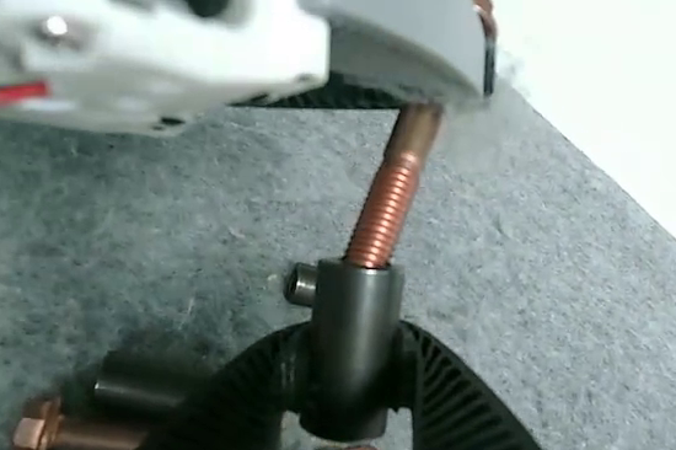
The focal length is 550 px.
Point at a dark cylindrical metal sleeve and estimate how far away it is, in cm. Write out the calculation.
Pixel: (358, 299)
Edge pixels: (339, 441), (361, 267)
Span in the image = sqrt((361 - 339)^2 + (441 - 267)^2) = 175 px
Actual span ≈ 3.4 cm
Distance = focal length * actual span / span in the image = 550 * 3.4 / 175 = 10.7 cm
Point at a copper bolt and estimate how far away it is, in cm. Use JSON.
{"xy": [396, 181], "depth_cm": 12.2}
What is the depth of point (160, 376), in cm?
17.2
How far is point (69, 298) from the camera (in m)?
0.187
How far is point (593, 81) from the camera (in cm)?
42.0
